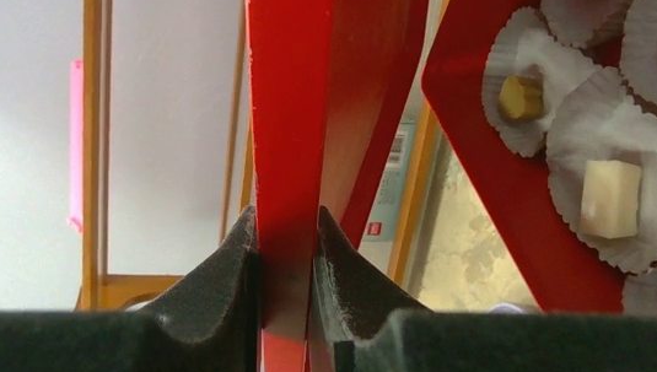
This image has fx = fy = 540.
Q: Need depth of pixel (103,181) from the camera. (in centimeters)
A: 50.8 cm
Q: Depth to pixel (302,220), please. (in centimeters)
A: 10.0 cm
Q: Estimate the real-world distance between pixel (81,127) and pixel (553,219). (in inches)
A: 15.6 in
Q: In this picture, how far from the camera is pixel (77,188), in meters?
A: 0.495 m
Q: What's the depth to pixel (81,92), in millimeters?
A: 457 mm
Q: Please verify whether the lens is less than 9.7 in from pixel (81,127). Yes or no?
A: No
